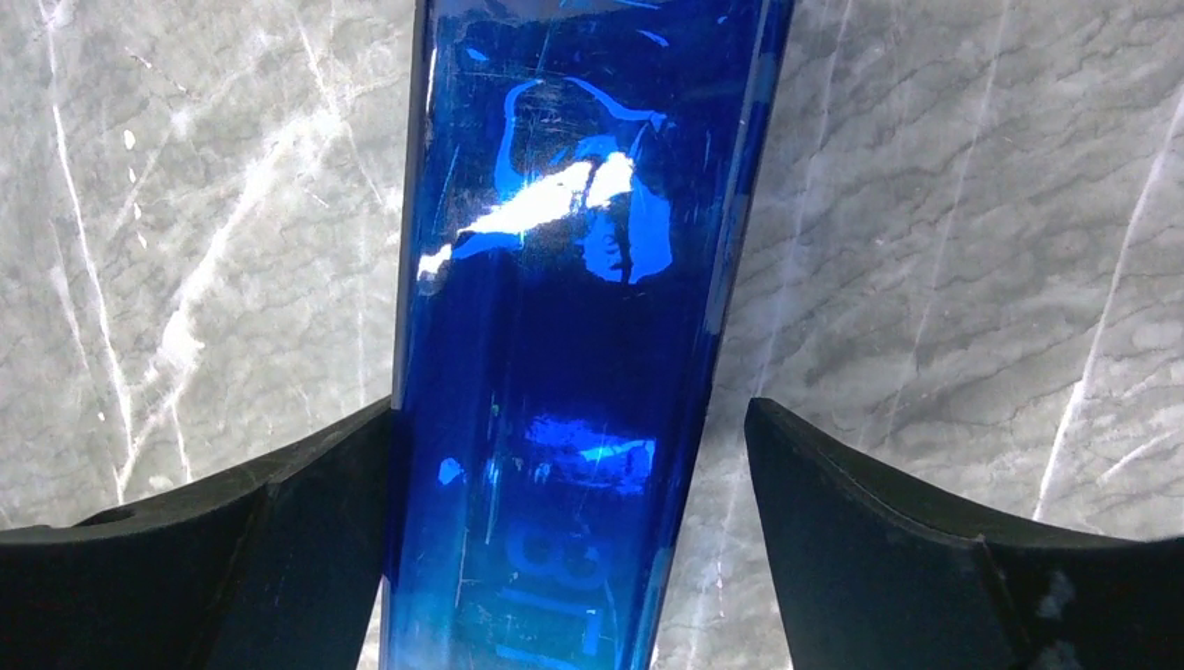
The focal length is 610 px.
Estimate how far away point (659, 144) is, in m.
0.106
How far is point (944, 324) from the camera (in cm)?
15.1
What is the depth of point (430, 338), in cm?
11.7
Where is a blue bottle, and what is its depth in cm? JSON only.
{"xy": [589, 101], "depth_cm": 10.5}
